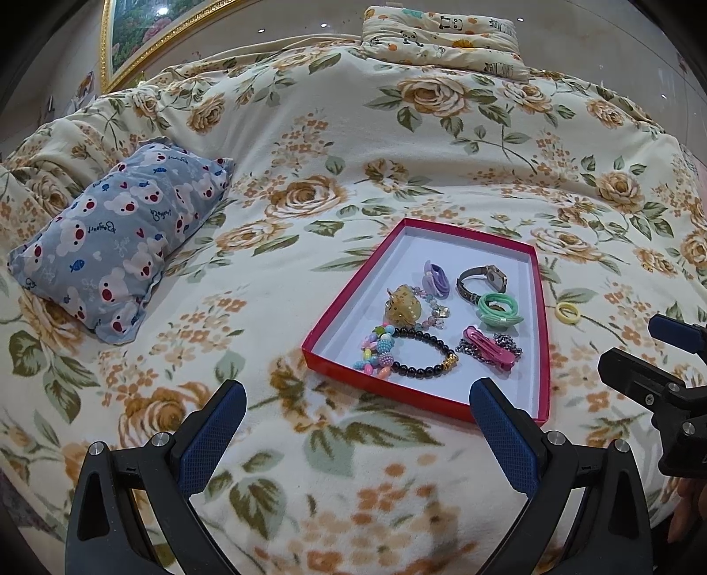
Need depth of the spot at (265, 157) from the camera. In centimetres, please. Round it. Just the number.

63

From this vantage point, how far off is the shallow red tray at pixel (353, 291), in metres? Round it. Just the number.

0.34

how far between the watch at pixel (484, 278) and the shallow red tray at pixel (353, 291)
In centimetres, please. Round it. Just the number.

19

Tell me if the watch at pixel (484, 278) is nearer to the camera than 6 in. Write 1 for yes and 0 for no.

0

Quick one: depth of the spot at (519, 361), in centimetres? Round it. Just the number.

24

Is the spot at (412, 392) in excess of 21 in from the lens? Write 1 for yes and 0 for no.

0

